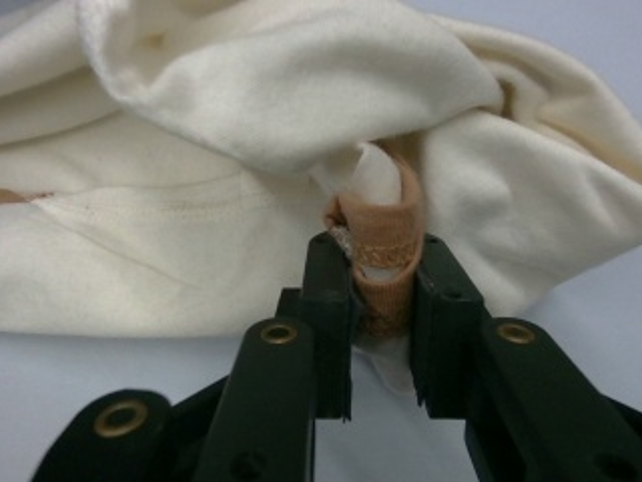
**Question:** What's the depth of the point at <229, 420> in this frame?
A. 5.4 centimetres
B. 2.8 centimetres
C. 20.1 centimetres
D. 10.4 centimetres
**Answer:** A

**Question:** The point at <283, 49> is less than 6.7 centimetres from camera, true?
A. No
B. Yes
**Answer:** A

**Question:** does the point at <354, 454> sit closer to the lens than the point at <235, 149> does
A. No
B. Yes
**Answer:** A

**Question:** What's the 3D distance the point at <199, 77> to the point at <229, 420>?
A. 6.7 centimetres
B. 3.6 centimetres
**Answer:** A

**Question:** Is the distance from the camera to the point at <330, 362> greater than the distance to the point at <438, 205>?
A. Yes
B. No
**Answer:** B

